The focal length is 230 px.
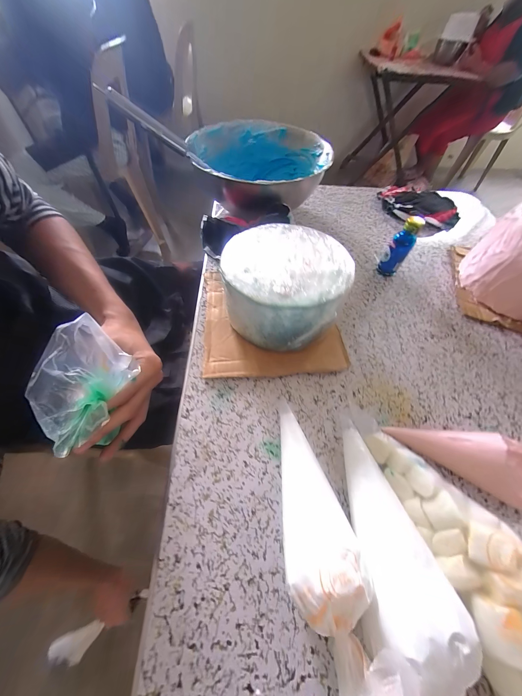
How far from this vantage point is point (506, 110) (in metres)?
1.478

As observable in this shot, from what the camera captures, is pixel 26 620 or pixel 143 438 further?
pixel 26 620

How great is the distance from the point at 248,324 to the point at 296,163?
0.404 m

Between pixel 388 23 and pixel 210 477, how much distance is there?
270.4 centimetres

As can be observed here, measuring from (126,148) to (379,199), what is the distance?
1218 millimetres

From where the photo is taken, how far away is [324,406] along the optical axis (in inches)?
10.26

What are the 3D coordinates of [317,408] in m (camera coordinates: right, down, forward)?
(0.063, 0.068, 0.259)

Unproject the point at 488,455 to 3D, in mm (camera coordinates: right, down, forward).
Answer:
(205, 97, 209)

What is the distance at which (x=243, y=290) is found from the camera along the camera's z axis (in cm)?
23.0

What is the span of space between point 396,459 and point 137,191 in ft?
5.304

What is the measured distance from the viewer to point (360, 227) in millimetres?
448

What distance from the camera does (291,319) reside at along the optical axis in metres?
0.232

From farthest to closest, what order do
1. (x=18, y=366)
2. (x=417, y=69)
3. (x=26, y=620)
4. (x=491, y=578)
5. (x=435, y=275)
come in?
(x=417, y=69) → (x=26, y=620) → (x=435, y=275) → (x=18, y=366) → (x=491, y=578)

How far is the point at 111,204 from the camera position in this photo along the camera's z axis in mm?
1157

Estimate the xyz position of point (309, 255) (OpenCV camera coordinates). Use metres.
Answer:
(0.055, -0.105, 0.262)

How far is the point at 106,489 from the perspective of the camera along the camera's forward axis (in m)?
0.755

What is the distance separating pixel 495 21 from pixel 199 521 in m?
2.642

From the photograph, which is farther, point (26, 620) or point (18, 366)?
point (26, 620)

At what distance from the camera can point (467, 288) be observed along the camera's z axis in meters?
0.358

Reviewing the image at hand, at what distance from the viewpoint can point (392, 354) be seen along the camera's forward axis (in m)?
0.300

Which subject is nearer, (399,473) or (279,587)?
(279,587)

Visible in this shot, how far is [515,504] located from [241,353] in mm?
297

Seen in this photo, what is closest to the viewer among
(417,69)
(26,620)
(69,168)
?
(26,620)
